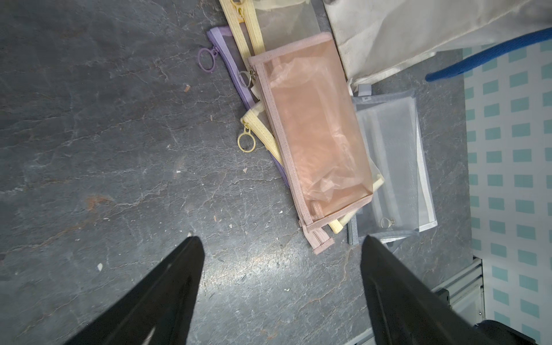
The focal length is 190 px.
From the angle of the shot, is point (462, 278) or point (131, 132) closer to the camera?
point (131, 132)

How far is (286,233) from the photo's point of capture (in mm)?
278

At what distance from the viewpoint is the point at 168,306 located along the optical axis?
6.8 centimetres

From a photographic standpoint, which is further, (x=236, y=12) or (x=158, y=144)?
(x=236, y=12)

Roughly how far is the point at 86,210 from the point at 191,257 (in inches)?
6.89

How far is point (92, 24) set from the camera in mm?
188

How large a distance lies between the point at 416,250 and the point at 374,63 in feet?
1.220

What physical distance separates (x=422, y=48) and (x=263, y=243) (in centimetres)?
31.5

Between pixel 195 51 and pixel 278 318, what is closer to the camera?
pixel 195 51

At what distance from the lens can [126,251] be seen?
0.195 m

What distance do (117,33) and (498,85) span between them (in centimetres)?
83.1

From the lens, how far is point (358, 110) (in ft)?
1.050

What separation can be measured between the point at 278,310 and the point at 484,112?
0.727 meters

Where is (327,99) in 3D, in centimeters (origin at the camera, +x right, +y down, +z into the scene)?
(6.8, -8.9, 27.2)

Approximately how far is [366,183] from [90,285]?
333 millimetres

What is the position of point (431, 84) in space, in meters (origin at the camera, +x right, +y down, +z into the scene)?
(0.376, -0.190, 0.471)

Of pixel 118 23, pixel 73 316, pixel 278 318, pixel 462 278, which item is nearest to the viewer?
pixel 73 316

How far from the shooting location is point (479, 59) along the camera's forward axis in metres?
0.239

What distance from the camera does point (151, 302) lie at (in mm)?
60

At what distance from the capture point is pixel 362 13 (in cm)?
29.9

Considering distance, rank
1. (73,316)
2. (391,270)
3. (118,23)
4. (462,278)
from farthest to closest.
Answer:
(462,278) → (118,23) → (73,316) → (391,270)

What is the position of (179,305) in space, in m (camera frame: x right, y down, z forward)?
(-0.040, 0.052, 0.077)

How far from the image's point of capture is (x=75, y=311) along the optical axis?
17.7 cm
